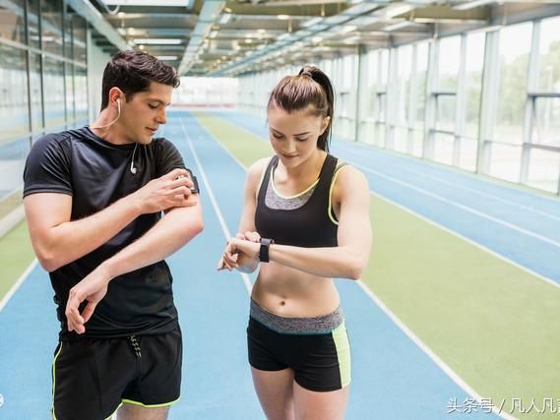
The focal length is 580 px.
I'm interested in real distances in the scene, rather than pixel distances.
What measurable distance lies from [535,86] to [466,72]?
9.58ft

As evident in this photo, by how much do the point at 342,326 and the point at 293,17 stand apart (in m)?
12.2

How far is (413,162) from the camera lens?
16333mm

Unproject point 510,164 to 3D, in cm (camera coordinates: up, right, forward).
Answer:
(140, 713, 1819)

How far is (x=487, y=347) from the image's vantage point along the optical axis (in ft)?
15.0

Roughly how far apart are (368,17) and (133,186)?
11472 mm

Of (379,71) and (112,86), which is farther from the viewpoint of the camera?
(379,71)

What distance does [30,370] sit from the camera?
404 centimetres

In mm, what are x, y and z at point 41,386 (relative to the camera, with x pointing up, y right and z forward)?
(-1171, -1582, 3836)

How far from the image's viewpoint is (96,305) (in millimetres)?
1762

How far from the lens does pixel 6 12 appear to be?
8.11 metres

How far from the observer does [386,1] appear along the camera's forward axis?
33.4 ft

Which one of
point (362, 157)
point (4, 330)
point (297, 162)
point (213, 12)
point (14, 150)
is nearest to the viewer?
point (297, 162)

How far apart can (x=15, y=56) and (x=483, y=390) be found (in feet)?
25.9

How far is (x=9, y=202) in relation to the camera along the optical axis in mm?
8774

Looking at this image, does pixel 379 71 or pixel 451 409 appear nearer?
pixel 451 409

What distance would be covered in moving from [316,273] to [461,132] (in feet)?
47.1

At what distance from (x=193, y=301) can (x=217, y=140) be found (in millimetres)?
16987

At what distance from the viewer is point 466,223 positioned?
876 centimetres

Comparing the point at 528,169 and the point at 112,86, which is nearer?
the point at 112,86

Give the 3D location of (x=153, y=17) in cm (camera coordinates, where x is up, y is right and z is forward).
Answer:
(494, -325, 1483)

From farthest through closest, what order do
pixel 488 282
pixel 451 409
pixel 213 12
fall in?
pixel 213 12, pixel 488 282, pixel 451 409

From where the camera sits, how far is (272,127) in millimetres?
1938
